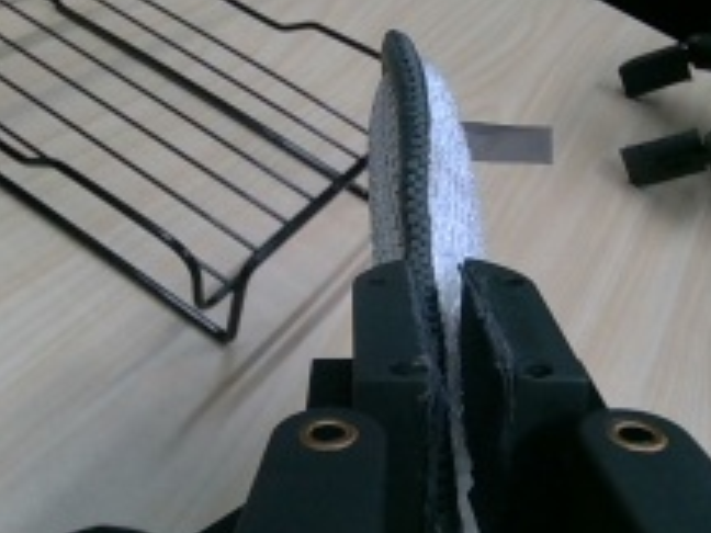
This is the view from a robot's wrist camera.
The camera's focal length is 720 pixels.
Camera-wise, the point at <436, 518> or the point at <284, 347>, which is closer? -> point at <436, 518>
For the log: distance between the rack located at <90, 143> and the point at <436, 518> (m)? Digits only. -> 0.268
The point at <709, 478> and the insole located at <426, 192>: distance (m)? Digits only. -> 0.077
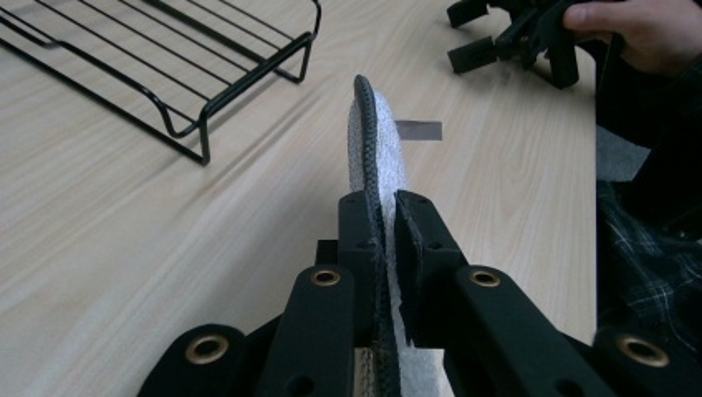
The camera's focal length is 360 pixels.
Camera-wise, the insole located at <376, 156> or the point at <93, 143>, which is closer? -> insole located at <376, 156>
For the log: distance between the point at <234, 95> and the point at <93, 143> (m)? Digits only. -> 0.085
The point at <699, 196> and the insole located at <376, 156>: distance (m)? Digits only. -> 0.443
